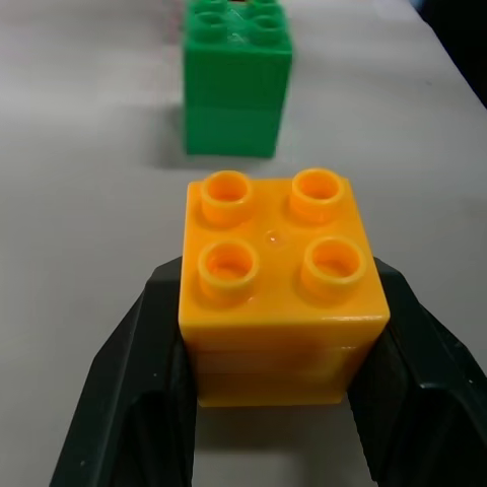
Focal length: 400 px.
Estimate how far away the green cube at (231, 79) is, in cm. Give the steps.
Actual size ~ 3.1 cm
Edge pixels: (183, 79), (288, 79)
Size in pixels = 288 - 183 = 105 px
Distance = focal length * actual size / size in pixels = 400 * 3.1 / 105 = 11.8 cm
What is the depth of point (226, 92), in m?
0.121
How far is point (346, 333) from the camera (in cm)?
6.6
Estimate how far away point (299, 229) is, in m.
0.075
